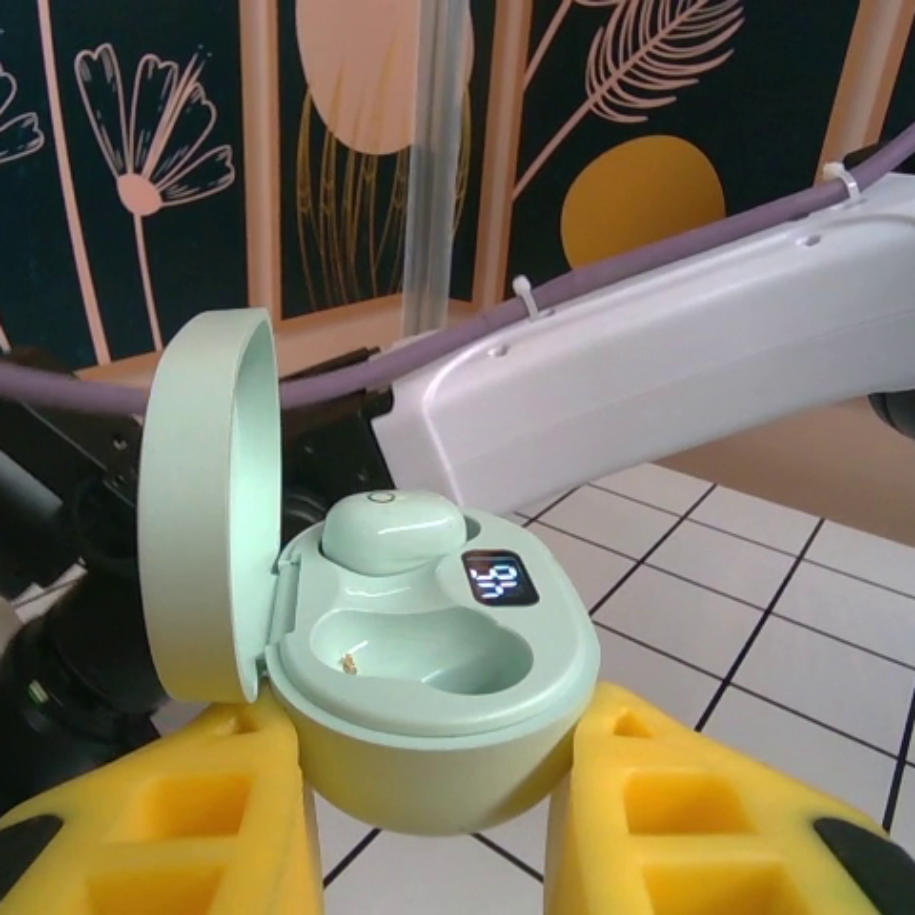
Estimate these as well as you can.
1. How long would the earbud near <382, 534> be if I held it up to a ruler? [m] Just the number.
0.021
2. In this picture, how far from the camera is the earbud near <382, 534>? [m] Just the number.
0.104
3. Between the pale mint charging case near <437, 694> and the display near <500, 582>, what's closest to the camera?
pale mint charging case
